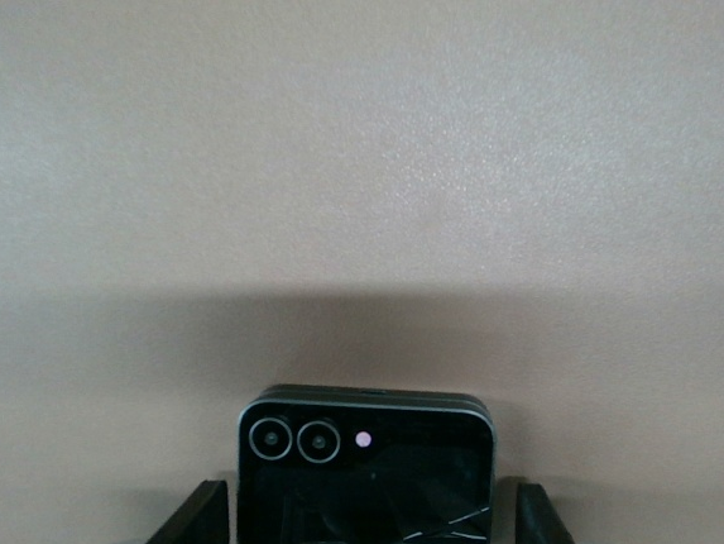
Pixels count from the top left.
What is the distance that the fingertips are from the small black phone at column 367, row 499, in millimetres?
31mm
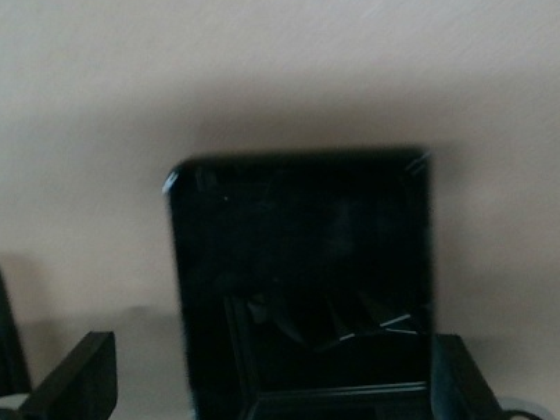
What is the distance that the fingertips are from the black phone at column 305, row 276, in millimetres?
35mm
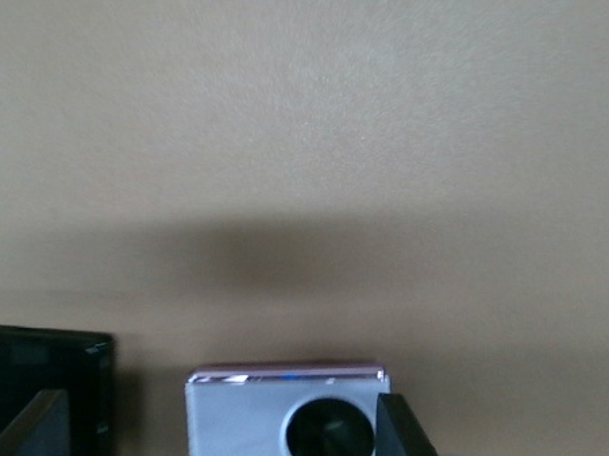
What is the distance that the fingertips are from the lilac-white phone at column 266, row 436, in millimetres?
35mm
